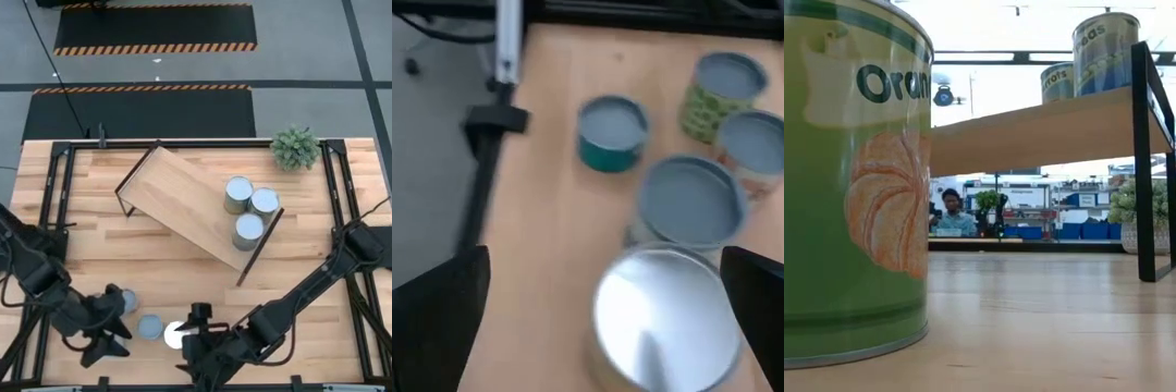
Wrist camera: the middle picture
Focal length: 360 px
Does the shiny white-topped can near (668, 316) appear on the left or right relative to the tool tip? Right.
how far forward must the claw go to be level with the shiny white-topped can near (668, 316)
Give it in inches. Around 1.3 in.
